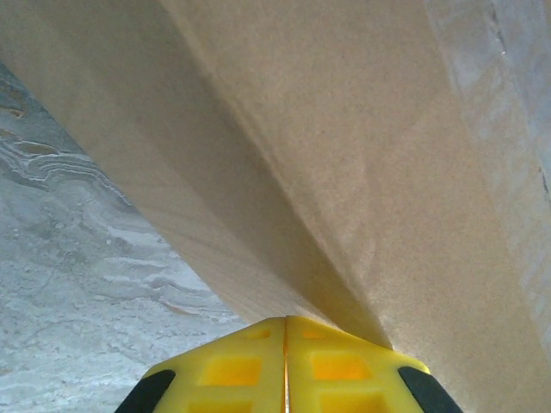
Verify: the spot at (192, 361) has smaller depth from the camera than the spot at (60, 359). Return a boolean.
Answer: true
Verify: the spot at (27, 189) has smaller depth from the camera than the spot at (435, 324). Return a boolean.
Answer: false
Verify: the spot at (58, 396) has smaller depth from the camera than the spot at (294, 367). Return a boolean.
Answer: false
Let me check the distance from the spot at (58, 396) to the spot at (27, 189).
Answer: Approximately 4.2 inches.
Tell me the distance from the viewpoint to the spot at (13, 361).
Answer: It's about 6.3 inches away.
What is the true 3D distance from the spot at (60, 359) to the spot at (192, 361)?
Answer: They're about 5.9 inches apart.
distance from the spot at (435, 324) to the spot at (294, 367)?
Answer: It's about 1.7 inches.
